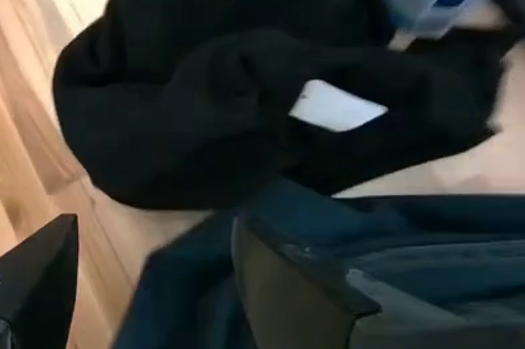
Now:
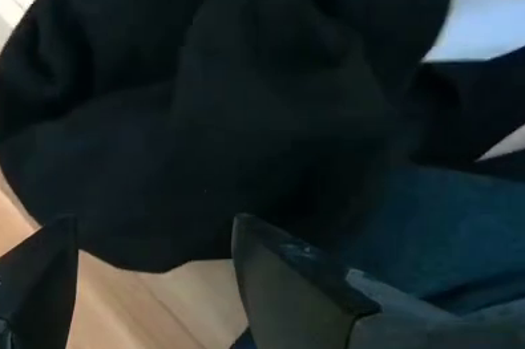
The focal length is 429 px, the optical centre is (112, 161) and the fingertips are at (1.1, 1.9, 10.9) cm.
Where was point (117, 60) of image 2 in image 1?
[137, 66]
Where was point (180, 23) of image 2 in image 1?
[177, 56]
